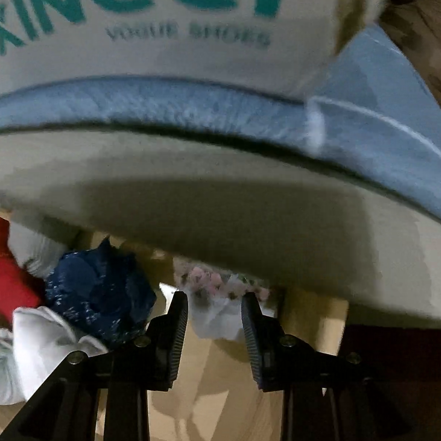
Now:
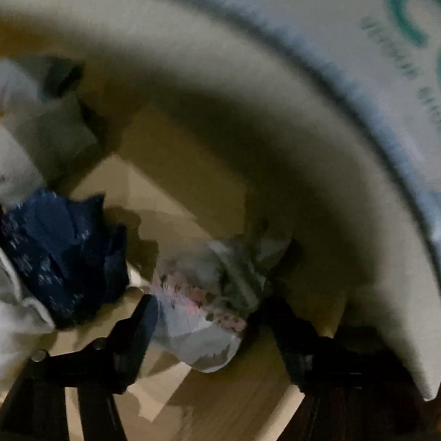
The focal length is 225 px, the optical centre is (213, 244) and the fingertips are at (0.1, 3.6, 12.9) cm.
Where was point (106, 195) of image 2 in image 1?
[110, 237]
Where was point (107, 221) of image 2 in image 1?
[118, 254]
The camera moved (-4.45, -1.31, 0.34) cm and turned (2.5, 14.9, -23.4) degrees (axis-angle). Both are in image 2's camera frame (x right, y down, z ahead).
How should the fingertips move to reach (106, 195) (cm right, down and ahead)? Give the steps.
Same point in image 1: (110, 237)
Lens distortion: large, but it has little effect on this depth
Without the rotation = (110, 237) rotated by (-2.5, -14.9, 23.4) degrees = (42, 186)
Shift in x = 42 - 106 = -64 px
Pixels from centre = 42 - 213 = -171 px
Depth = (focal length * move right - pixels from centre * move ahead) / shift = (225 * (-4.45) - (-171) * 0.34) / (-64) = (-1001.25 - (-58.14)) / (-64) = -943.11 / (-64) = 14.7 cm
Right of the camera ≈ -7.8 cm
Down from the camera ≈ -3.5 cm
From the fingertips = (right, down, depth) - fingertips = (-7.8, -3.5, 14.7) - (0.1, 3.6, 12.9) = (-7.9, -7.1, 1.8) cm
Between the fingers? no
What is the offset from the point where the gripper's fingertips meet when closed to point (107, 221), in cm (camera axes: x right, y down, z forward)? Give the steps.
Same point in image 1: (118, 254)
Lens distortion: large, but it has little effect on this depth
Without the rotation = (118, 254) rotated by (-2.5, -14.9, 23.4) degrees = (43, 208)
Shift in x = 43 - 107 = -64 px
Pixels from centre = 43 - 213 = -170 px
Depth = (focal length * move right - pixels from centre * move ahead) / shift = (225 * (-4.45) - (-170) * 0.34) / (-64) = (-1001.25 - (-57.8)) / (-64) = -943.45 / (-64) = 14.7 cm
Right of the camera ≈ -7.6 cm
Down from the camera ≈ -1.6 cm
From the fingertips = (right, down, depth) - fingertips = (-7.6, -1.6, 14.7) - (0.1, 3.6, 12.9) = (-7.7, -5.2, 1.8) cm
Between the fingers? no
